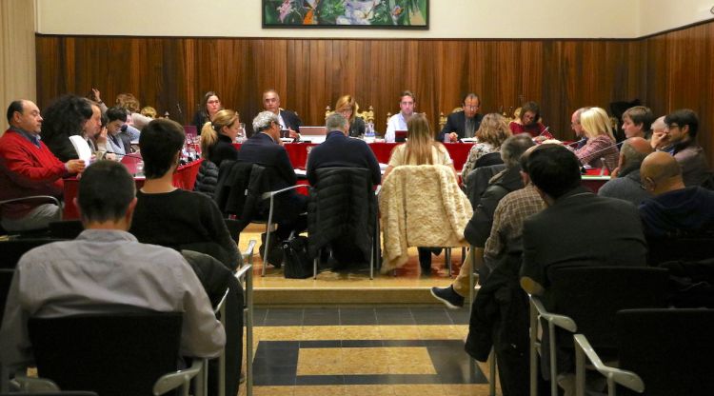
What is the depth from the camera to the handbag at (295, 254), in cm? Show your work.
Opposite edges: (297, 235), (297, 279)
True span across the line of sight ≈ 32.3 cm
Apparent span = 279 − 235 = 44 px
Focal length ≈ 960 px
Distance from the camera = focal length × true span ÷ apparent span = 960 × 32.3 ÷ 44 = 704.7 cm
